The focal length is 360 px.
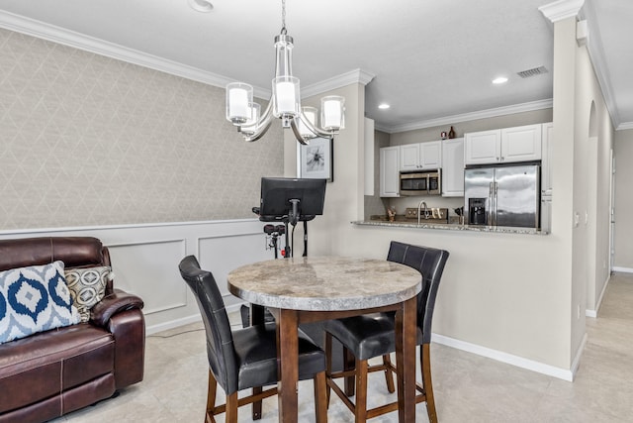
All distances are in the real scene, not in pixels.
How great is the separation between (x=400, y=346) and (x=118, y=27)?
9.58 feet

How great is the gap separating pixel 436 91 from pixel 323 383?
362 centimetres

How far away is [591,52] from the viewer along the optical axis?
114 inches

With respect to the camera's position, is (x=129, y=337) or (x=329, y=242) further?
(x=329, y=242)

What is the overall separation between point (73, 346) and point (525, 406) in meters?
2.58

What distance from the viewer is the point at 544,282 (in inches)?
96.7

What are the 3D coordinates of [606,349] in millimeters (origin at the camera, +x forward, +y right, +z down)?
(2852, 2323, 1100)

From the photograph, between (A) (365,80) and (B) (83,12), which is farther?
(A) (365,80)

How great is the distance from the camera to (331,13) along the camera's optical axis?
245cm

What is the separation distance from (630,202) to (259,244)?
5.87 m

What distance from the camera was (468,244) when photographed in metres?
2.82

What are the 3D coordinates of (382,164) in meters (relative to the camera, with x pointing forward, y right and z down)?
(5.95, 1.10, -0.78)

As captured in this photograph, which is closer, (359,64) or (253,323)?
(253,323)

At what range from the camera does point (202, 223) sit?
354 centimetres

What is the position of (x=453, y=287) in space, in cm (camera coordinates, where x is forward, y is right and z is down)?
(293, 113, 63)

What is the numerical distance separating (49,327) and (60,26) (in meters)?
2.16

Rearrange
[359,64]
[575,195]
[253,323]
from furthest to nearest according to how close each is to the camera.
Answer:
1. [359,64]
2. [575,195]
3. [253,323]

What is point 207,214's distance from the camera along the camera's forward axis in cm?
367

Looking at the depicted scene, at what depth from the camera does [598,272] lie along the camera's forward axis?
3.97 meters

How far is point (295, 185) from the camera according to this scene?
9.15 feet

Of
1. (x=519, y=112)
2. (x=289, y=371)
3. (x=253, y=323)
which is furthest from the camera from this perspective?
(x=519, y=112)

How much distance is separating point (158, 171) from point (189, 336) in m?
1.52

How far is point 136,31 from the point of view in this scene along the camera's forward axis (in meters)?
2.72
